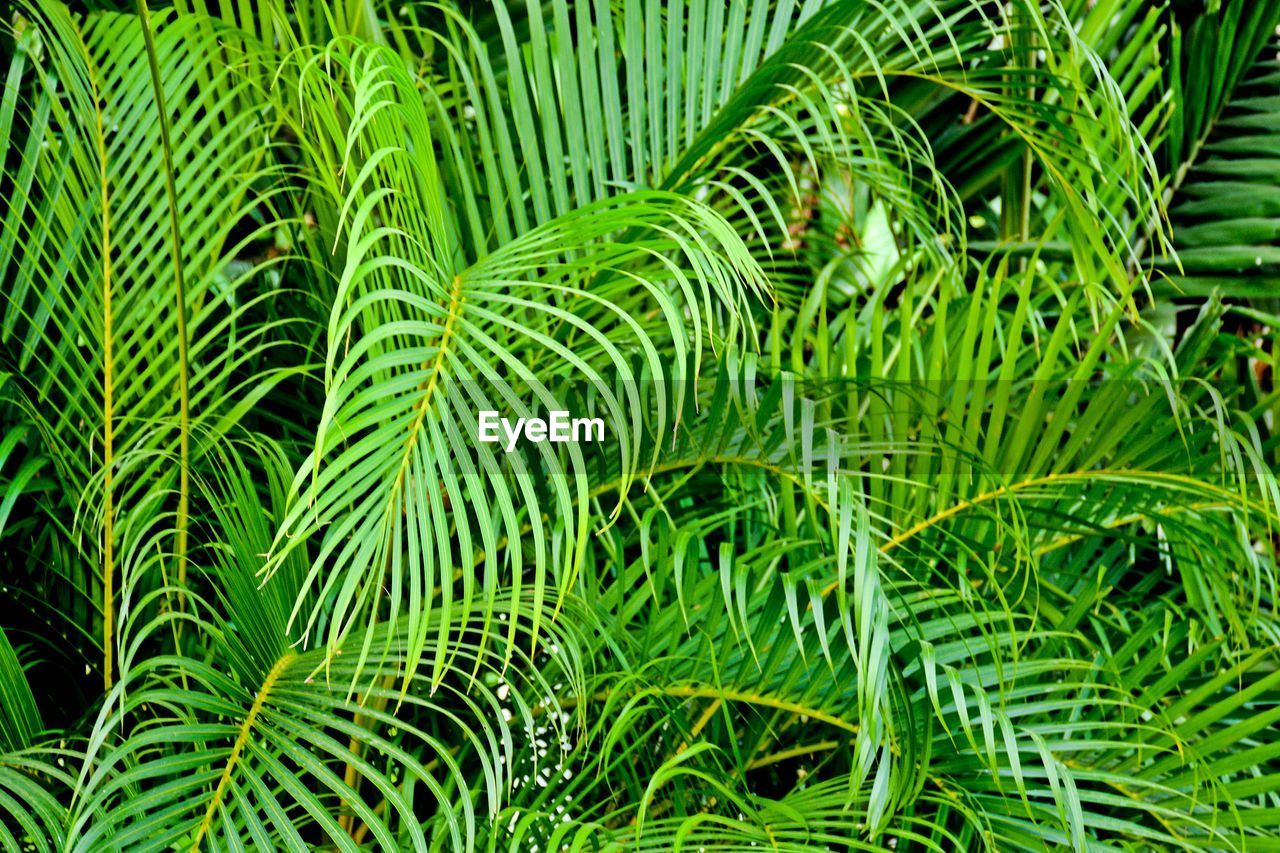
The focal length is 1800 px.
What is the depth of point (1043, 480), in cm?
338.7
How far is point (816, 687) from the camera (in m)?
3.091
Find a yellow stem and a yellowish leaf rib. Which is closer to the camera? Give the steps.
Yellow stem: pixel (106, 419), depth ≈ 325.8 cm
Yellowish leaf rib: pixel (242, 742), depth ≈ 262.2 cm
Comparison: 262.2 < 325.8
Closer: yellowish leaf rib
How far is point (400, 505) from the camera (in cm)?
243.2
